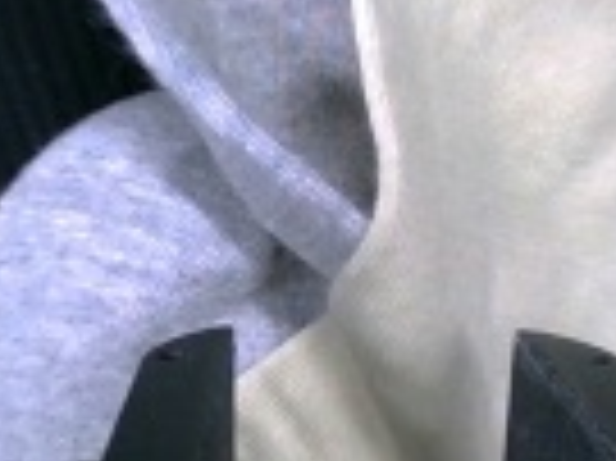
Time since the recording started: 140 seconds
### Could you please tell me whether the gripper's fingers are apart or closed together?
The gripper's fingers are apart.

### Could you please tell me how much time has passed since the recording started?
140 seconds

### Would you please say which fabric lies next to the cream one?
A heathered grey fabric lies next to the cream one.

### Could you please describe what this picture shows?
It is a blurry close-up of soft cream and heathered grey fabric, with two dark gripper fingers at the bottom edge and a dark area in the top left corner.

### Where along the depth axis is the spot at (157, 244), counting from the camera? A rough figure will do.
around 127mm

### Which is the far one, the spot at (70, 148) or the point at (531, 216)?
the spot at (70, 148)

